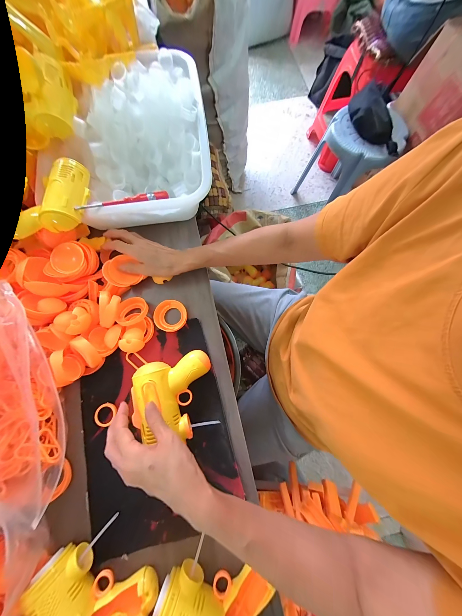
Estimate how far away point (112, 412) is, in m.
0.326
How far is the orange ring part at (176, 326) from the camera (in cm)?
36.0
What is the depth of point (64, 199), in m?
0.295
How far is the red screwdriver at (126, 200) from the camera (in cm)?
34.2
